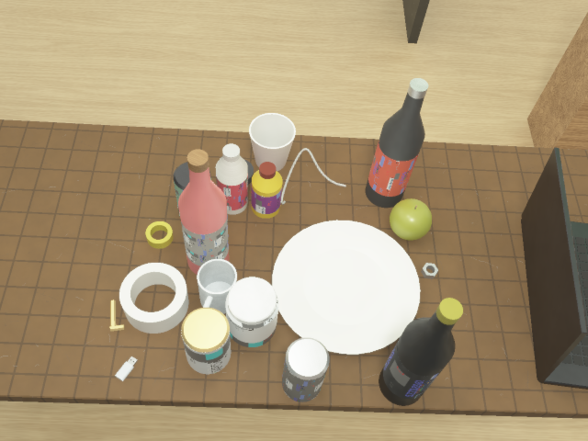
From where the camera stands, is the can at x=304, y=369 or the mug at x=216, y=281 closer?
The can
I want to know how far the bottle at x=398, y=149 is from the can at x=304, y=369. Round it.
0.41 m
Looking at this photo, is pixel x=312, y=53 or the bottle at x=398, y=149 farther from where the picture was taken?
Pixel x=312, y=53
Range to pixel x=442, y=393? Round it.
1.03 m
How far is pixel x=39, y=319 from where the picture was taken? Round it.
1.06 m
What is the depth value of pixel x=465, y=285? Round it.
1.15 m
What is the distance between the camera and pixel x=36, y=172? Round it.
1.22 m
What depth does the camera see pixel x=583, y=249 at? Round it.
1.19 m
